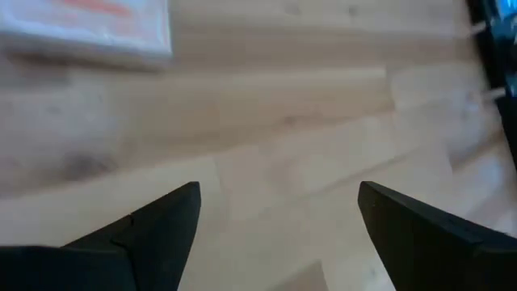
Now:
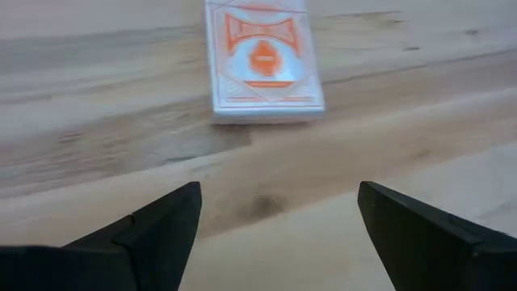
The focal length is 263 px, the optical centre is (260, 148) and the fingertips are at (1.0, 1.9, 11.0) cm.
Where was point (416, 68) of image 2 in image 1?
[294, 30]
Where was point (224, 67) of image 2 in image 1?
out of view
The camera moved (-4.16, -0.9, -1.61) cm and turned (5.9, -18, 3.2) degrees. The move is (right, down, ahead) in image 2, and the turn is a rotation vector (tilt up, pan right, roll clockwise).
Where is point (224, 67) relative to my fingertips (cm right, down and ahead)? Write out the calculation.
Match in image 1: out of view, so can't triangulate
Depth by eye: about 14.3 cm
Right of the camera = (x - centre x) * depth / focal length = (224 - 260) * 14.3 / 263 = -2.0 cm
Down from the camera = (y - centre y) * depth / focal length = (67 - 148) * 14.3 / 263 = -4.4 cm
From the fingertips = (right, down, depth) - fingertips = (-2.0, -4.4, 14.3) - (1.0, 1.9, 11.0) = (-3.0, -6.3, 3.3) cm
If I closed now, would that point be between the fingertips? no
